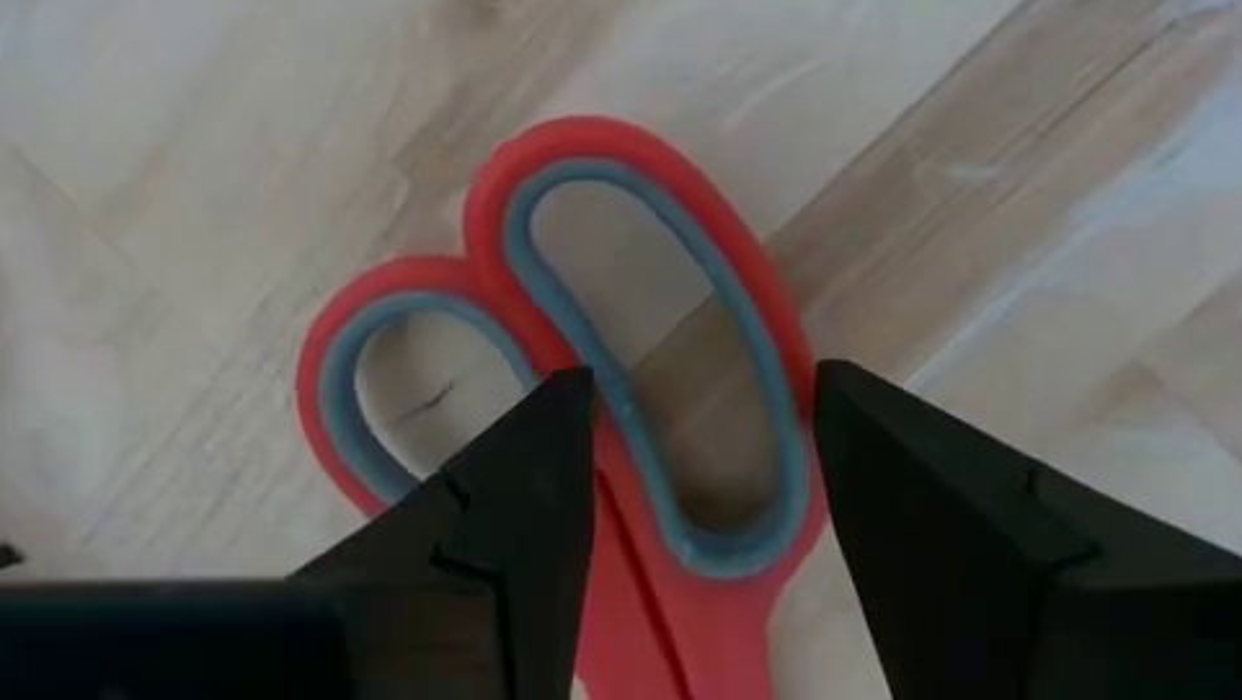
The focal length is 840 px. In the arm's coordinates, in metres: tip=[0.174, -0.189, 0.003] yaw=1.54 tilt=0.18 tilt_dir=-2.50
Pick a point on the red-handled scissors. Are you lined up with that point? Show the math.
Red-handled scissors: at (615, 365)
Going straight down, the gripper lands at: (701, 348)
Offset right in the image ≈ -0.013 m
Offset up in the image ≈ -0.002 m
Image right, in the arm's axes = (cos(yaw), sin(yaw)) = (cos(1.54), sin(1.54)) = (0.031, 1.000)
Image up, in the arm's axes = (-sin(yaw), cos(yaw)) = (-1.000, 0.031)
Move = offset right × image right + offset up × image up = -0.013 × (0.031, 1.000) + (-0.002) × (-1.000, 0.031) = (0.002, -0.013) m
New position = tip + move = (0.174, -0.189) + (0.002, -0.013) = (0.176, -0.202) m
Length of the move = √(0.002² + (-0.013)²) = 0.013 m
Lined up (within 0.02 m)? 0.013 < 0.02, so yes
